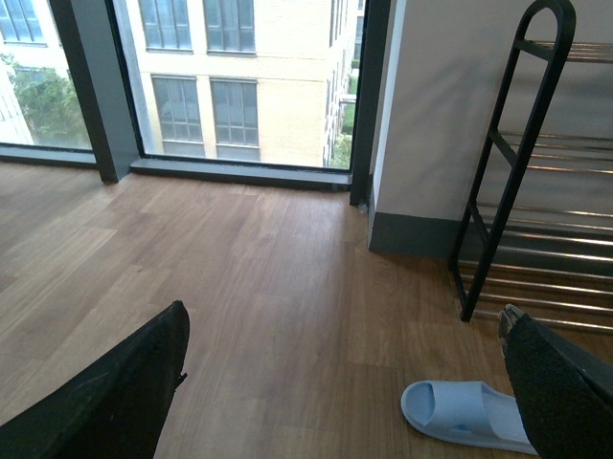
Comparing how far pixel (x=209, y=340) and pixel (x=73, y=201) are from the camera, the farther is pixel (x=73, y=201).
Pixel (x=186, y=414) is at a depth of 630 mm.
The estimated depth of pixel (x=39, y=107) from the camera is 1541 mm.
Pixel (x=219, y=286) lies at roughly 897 mm from the camera.
